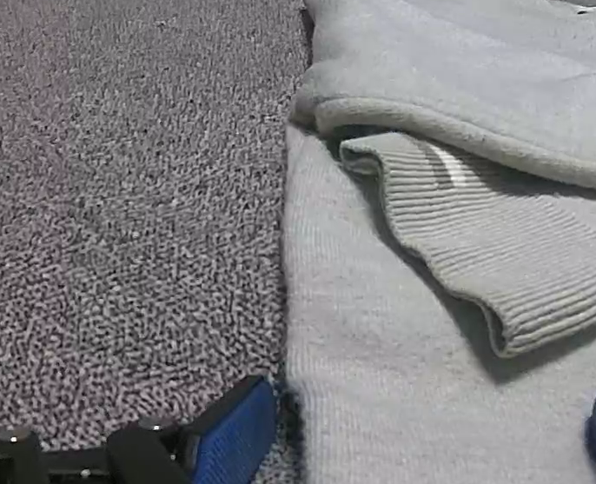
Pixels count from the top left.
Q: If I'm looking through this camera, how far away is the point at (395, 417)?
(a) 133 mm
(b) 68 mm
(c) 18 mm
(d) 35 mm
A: (a) 133 mm
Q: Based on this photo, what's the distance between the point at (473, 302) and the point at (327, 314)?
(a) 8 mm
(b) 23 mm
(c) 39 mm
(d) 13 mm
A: (c) 39 mm
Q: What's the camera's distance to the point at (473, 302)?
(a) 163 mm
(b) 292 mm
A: (a) 163 mm
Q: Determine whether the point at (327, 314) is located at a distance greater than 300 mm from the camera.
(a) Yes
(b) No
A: (b) No
